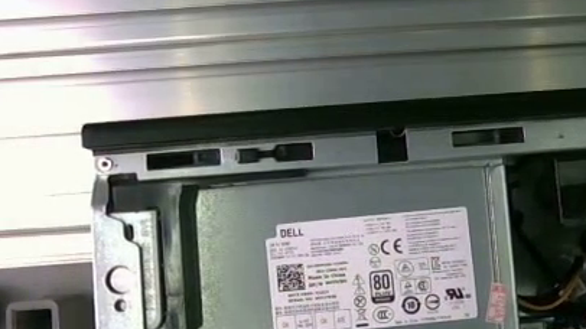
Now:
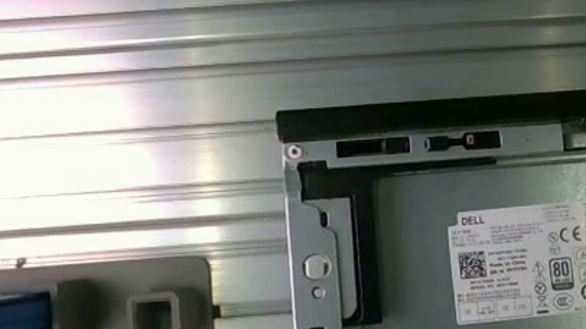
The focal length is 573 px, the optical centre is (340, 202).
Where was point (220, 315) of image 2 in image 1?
hidden
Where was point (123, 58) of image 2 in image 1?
[20, 65]
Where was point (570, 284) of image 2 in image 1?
[391, 298]
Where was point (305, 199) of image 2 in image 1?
[110, 212]
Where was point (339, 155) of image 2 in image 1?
[150, 167]
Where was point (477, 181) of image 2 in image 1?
[296, 192]
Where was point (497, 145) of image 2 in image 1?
[309, 156]
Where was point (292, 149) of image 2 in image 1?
[102, 161]
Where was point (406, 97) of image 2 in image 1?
[303, 103]
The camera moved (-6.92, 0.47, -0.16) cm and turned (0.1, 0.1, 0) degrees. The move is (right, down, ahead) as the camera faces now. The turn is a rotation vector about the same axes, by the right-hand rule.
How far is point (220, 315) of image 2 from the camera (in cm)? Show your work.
Match in image 1: hidden, so can't triangulate
Depth ≈ 37.0 cm
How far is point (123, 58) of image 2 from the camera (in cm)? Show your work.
Match in image 1: (20, 65)
Lens distortion: small
Corrected for the turn = (20, 65) rotated by (-0.1, -0.1, 0) degrees = (19, 66)
Disparity in x = 19 - 123 = -104 px
Pixels from centre = 19 - 340 = -321 px
Depth = (focal length * move right - pixels from centre * move ahead) / disparity = (573 * (-6.92) - (-321) * (-0.16)) / (-104) = (-3965.16 - 51.36) / (-104) = -4016.52 / (-104) = 38.6 cm
